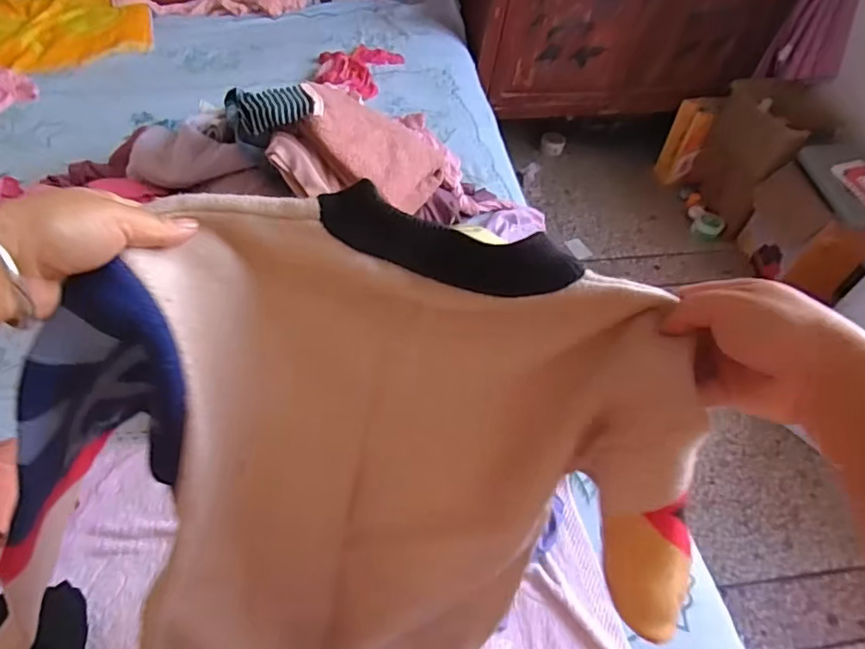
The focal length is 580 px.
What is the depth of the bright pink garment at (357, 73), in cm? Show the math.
Endpoints: (311, 79), (403, 59)
Real size ≈ 29.1 cm
Size in pixels = √((403 − 311)² + (79 − 59)²) = 94 px
Depth = focal length × real size / size in pixels = 580 × 29.1 / 94 = 179.6 cm
